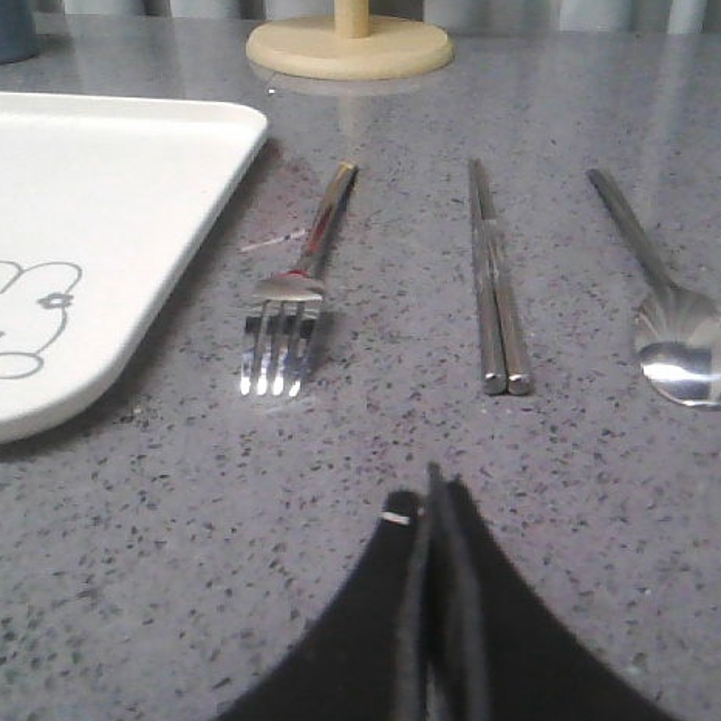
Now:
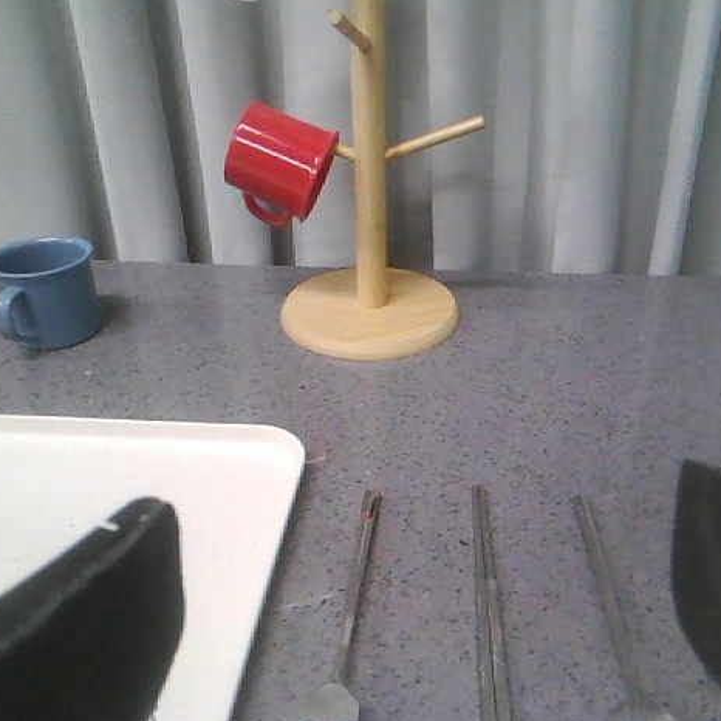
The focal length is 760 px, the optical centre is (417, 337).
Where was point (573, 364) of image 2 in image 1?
[584, 87]
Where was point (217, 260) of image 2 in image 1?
[176, 14]
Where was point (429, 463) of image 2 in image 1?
[417, 147]
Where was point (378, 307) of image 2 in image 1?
[359, 37]
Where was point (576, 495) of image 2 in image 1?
[591, 169]
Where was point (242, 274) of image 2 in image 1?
[204, 23]
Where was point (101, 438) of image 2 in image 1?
[26, 117]
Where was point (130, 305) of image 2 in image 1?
[73, 40]
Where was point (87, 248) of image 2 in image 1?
out of view
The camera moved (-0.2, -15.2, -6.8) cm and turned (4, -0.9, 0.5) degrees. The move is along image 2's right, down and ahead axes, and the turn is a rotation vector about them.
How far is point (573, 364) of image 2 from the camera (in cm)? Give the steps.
Same point in image 1: (584, 87)
Lens distortion: small
Without the rotation = (584, 87) rotated by (-4, 0.9, -0.5) degrees = (591, 142)
Shift in y = 142 − 364 = -222 px
Pixels from centre = 142 − 337 = -195 px
Depth = (focal length × move down − pixels from centre × move ahead) / shift = (760 × (-15.2) − (-195) × (-6.8)) / (-222) = (-11552 − 1326) / (-222) = -12878 / (-222) = 58.0 cm
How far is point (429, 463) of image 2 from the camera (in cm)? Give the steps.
Same point in image 1: (417, 147)
Lens distortion: small
Without the rotation = (417, 147) rotated by (-4, 0.9, -0.5) degrees = (427, 202)
Shift in y = 202 − 463 = -261 px
Pixels from centre = 202 − 337 = -135 px
Depth = (focal length × move down − pixels from centre × move ahead) / shift = (760 × (-15.2) − (-135) × (-6.8)) / (-261) = (-11552 − 918) / (-261) = -12470 / (-261) = 47.8 cm
